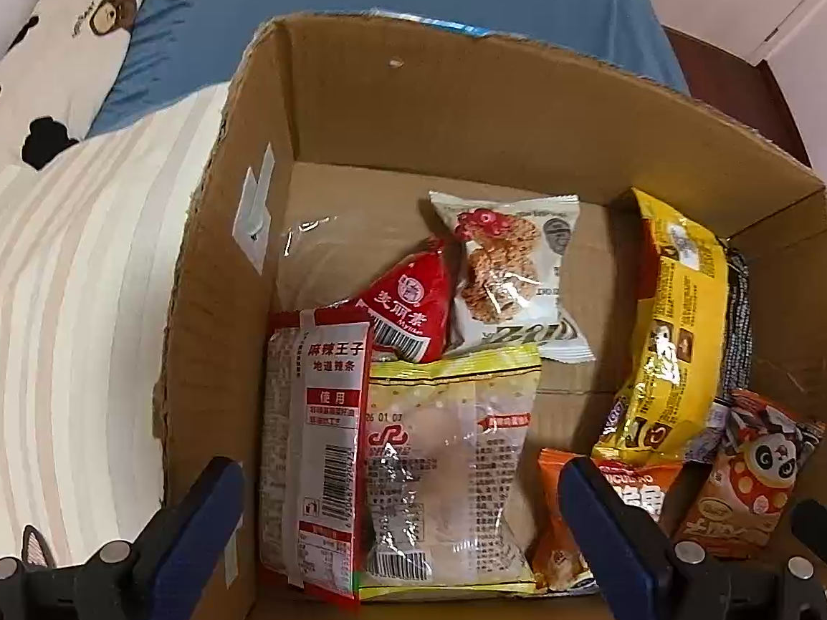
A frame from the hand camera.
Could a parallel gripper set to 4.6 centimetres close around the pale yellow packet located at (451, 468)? No.
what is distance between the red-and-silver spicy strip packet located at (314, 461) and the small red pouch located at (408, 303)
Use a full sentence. The actual distance between the red-and-silver spicy strip packet located at (314, 461) and the small red pouch located at (408, 303) is close to 7.9 centimetres.
